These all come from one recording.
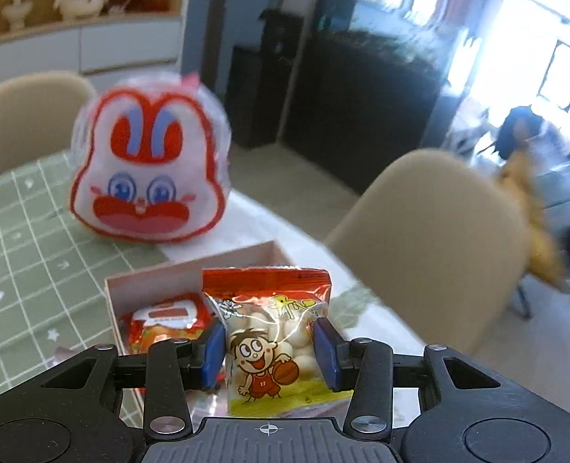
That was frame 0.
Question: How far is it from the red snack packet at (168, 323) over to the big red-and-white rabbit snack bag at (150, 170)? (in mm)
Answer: About 176 mm.

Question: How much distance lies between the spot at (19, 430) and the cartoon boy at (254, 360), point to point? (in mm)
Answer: About 93 mm.

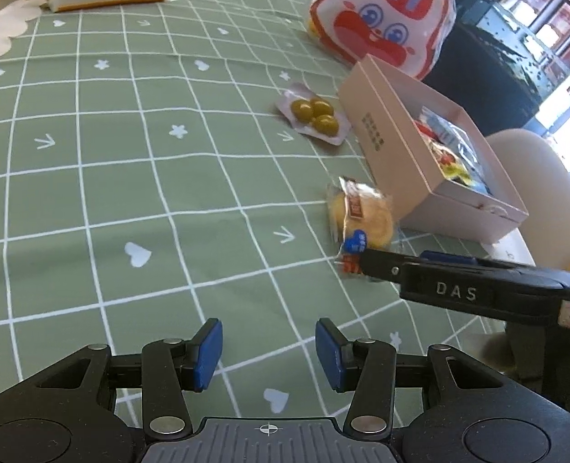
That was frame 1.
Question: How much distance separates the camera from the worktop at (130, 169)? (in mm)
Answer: About 206 mm.

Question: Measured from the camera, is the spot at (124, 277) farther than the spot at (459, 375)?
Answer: Yep.

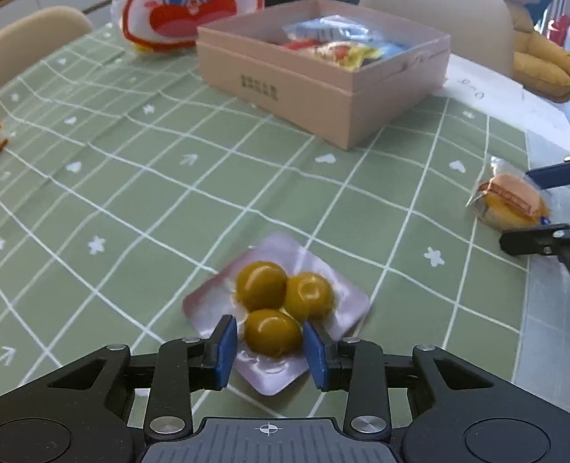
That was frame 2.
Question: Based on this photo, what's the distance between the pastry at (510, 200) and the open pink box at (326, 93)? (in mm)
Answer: About 158 mm.

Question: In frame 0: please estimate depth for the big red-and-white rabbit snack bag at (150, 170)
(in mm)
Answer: About 372 mm.

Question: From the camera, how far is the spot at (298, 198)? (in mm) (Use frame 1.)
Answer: About 262 mm.

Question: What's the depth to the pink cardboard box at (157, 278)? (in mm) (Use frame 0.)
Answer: About 333 mm.

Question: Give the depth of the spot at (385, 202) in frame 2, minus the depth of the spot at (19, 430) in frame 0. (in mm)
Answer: 183 mm.

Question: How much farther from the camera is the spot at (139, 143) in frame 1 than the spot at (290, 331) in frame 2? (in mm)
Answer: 63 mm.

